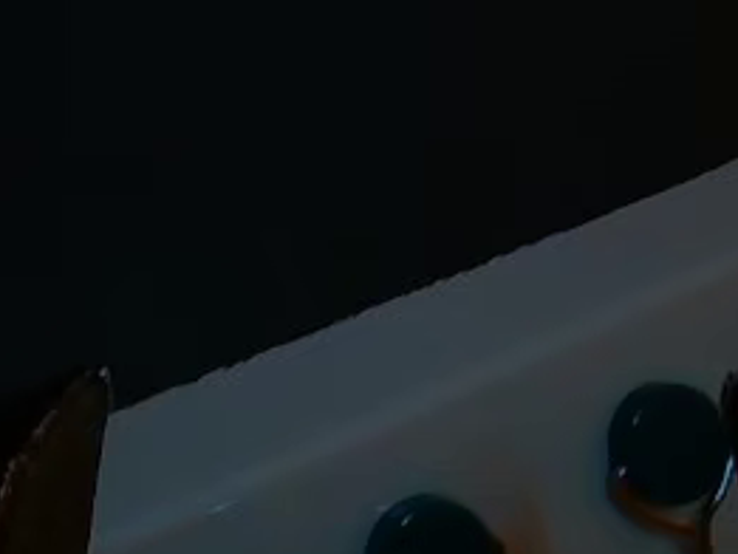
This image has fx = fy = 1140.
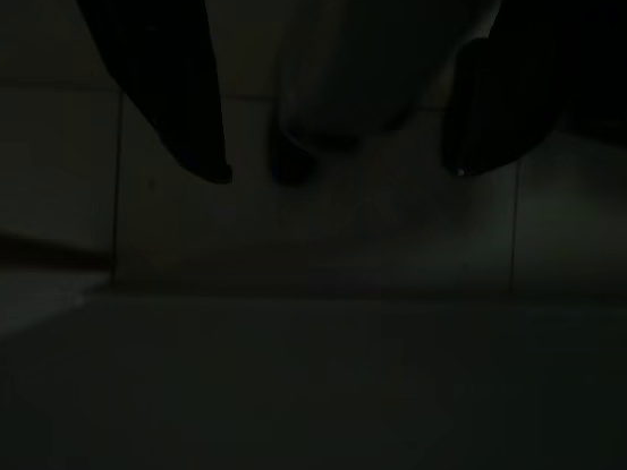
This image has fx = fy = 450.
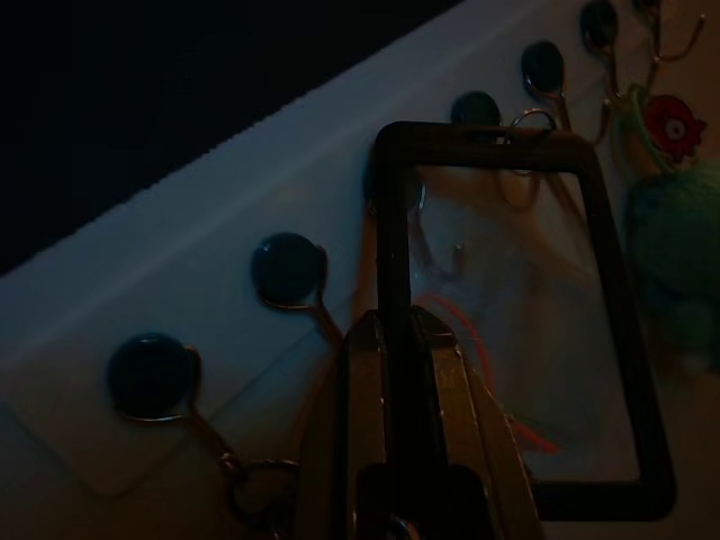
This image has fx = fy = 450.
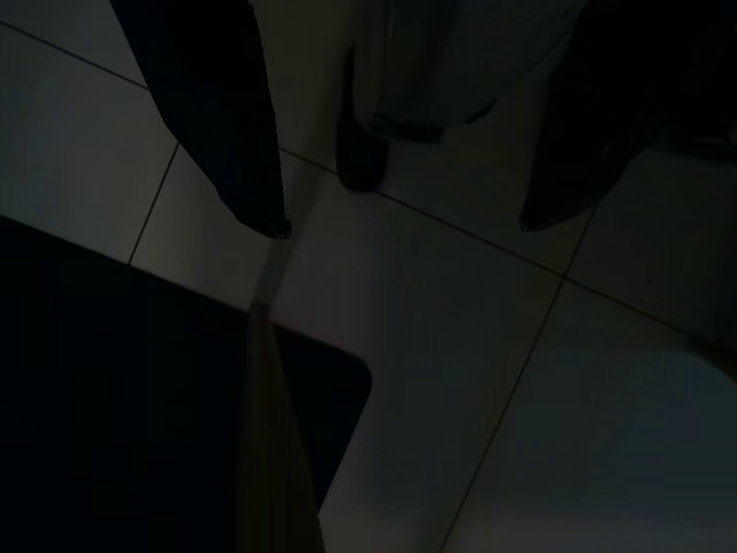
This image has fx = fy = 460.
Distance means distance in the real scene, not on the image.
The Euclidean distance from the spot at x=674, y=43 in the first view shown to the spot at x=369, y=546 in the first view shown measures 9.5 centimeters.
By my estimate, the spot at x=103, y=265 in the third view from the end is 60.6 centimeters from the camera.
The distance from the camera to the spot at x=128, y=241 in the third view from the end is 62.1 centimeters.
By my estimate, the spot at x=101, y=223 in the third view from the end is 61.6 centimeters from the camera.
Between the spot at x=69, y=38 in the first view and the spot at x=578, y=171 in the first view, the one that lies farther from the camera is the spot at x=578, y=171 in the first view.
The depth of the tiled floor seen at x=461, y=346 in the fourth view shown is 67.4 centimeters.
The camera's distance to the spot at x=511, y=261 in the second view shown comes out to 66.4 centimeters.
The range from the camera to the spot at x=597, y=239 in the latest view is 66.9 centimeters.
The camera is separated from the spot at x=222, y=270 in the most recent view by 62.9 centimeters.
